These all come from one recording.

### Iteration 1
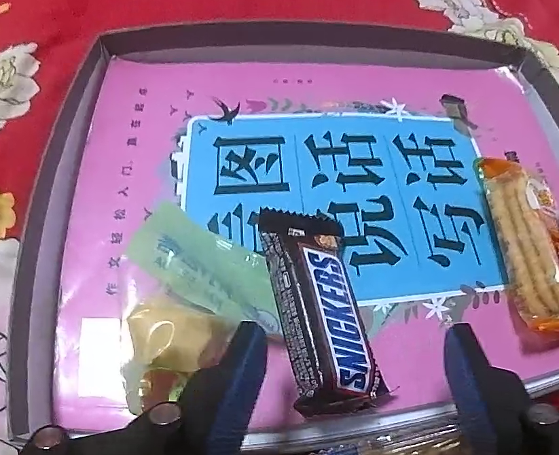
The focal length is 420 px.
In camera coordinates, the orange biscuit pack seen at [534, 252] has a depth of 16 centimeters.
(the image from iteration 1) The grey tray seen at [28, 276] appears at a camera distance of 15 centimeters.
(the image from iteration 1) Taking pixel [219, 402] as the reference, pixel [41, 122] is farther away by 13 centimeters.

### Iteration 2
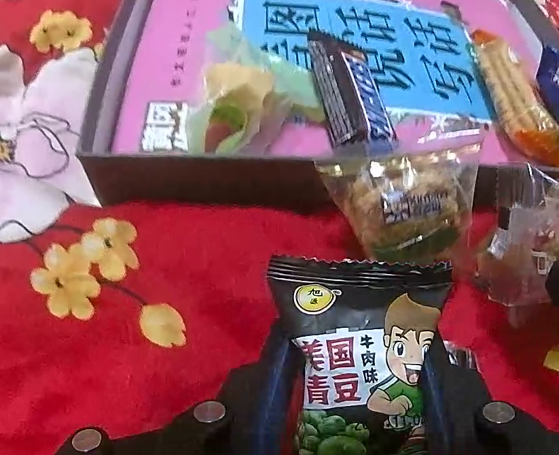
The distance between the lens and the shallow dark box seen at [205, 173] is 16 centimeters.
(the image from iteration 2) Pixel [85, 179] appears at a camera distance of 18 centimeters.
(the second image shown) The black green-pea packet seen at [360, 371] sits 10 centimeters from the camera.
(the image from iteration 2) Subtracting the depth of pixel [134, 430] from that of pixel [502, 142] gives 9 centimeters.
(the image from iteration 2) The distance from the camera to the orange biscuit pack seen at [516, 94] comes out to 21 centimeters.
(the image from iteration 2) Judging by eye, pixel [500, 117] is 21 centimeters from the camera.
